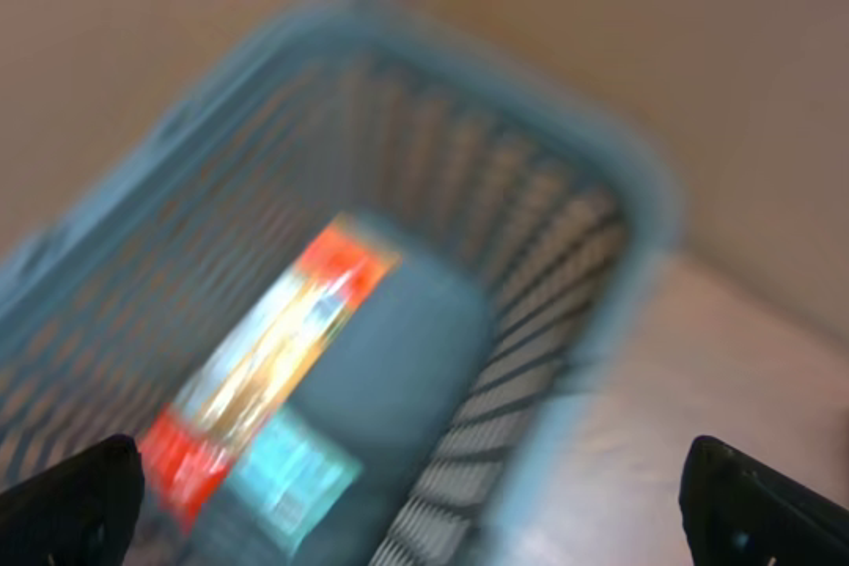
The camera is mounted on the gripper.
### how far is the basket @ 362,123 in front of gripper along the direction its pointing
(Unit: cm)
Something like 37.8 centimetres.

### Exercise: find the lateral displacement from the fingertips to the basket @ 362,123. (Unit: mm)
About 37 millimetres left.

